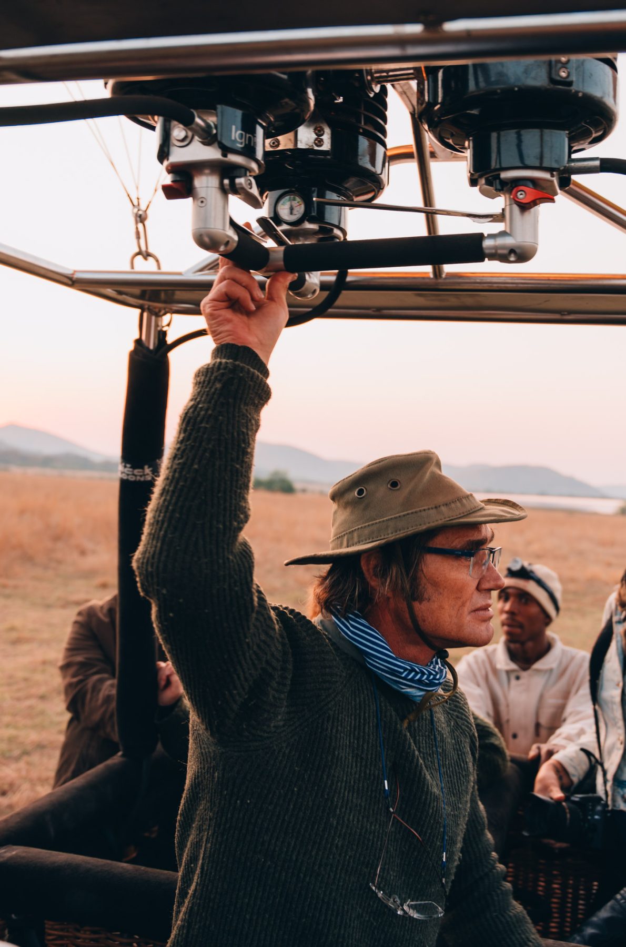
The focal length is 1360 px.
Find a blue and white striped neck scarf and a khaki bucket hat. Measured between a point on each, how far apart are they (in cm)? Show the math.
Blue and white striped neck scarf: pixel (389, 660), depth: about 177.1 cm
Khaki bucket hat: pixel (401, 506), depth: about 184.2 cm
Difference across the image: about 20.0 cm
Depth difference = 184.2 - 177.1 = 7.1 cm
Distance = sqrt(difference across the image^2 + depth difference^2) = sqrt(20.0^2 + 7.1^2) = 21.2 cm
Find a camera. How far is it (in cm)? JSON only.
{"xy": [570, 820], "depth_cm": 246.1}
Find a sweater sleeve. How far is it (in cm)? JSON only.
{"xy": [214, 552], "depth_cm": 148.7}
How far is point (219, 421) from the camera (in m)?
1.514
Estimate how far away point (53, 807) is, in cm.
212.8
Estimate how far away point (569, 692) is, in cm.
336.5
